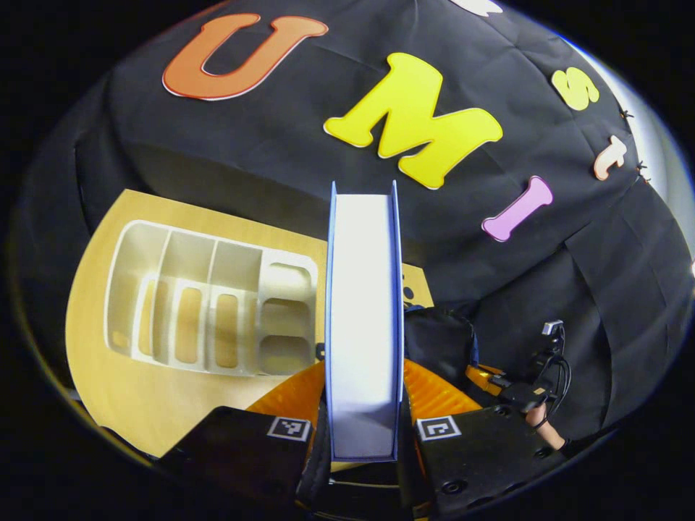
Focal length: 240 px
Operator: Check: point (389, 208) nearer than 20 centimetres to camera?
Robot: yes
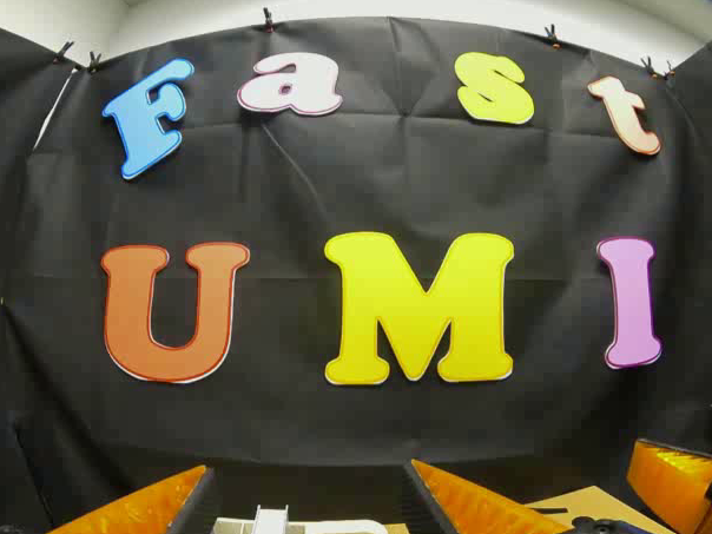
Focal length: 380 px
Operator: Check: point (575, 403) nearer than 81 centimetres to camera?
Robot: yes
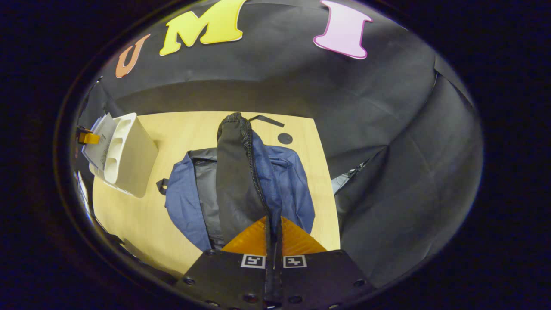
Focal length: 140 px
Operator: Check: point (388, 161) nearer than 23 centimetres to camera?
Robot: no
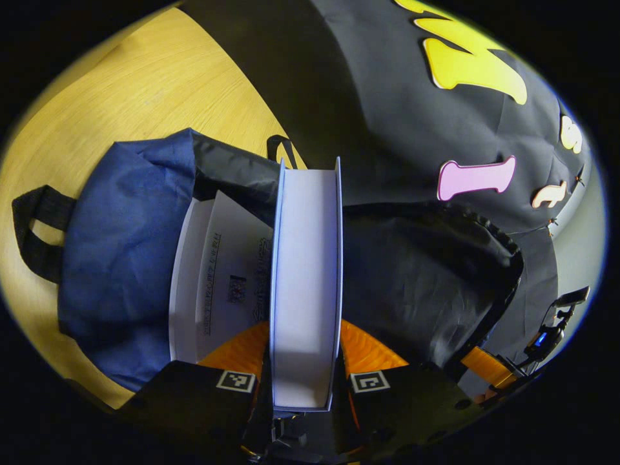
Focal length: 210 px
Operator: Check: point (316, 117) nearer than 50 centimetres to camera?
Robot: yes
